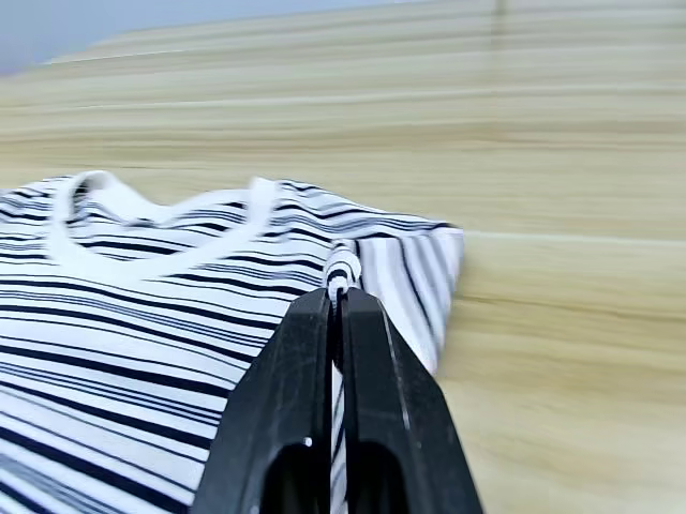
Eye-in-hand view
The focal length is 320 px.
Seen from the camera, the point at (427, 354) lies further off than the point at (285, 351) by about 6.8 centimetres.
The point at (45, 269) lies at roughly 19.5 centimetres from the camera.
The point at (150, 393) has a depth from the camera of 13.6 centimetres.
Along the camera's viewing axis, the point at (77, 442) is 12.4 centimetres out.
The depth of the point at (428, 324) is 14.1 centimetres.
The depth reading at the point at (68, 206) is 22.8 centimetres.
